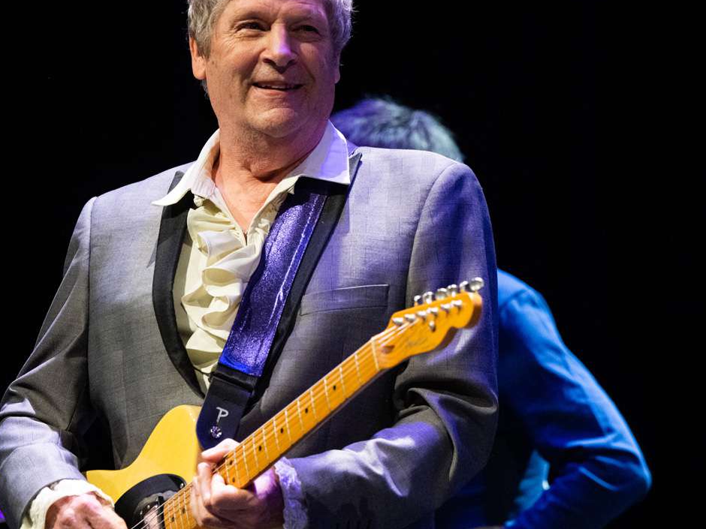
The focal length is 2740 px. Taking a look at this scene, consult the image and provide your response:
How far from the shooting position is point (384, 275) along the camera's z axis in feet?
17.6

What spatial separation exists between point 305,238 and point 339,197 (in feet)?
0.52

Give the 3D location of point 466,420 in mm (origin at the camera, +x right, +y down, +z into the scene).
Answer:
(212, 292, 5131)

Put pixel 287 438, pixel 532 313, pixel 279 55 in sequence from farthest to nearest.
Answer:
pixel 532 313 > pixel 279 55 > pixel 287 438

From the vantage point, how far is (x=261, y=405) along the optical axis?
17.2 feet

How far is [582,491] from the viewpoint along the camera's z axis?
7.84 meters

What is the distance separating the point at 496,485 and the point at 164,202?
8.50ft

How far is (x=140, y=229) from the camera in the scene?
6.02 metres

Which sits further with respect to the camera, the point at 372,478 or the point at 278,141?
the point at 278,141

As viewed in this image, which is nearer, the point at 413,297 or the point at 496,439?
the point at 413,297

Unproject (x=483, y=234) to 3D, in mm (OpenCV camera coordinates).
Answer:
(263, -61, 5541)

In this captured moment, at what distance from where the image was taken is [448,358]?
16.9ft

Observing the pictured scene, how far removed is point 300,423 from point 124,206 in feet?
5.17

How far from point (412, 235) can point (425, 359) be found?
327 millimetres

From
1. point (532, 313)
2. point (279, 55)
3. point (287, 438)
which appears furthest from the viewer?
point (532, 313)

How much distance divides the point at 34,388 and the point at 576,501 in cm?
220

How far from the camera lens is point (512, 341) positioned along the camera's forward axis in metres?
7.92

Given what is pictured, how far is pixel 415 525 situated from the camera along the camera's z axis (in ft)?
17.3

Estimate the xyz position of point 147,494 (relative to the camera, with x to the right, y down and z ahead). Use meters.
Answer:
(-0.40, 0.45, 5.34)

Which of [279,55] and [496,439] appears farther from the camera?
[496,439]

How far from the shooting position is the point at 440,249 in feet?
17.6

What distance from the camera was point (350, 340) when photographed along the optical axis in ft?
17.3

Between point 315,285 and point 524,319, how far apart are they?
2612mm
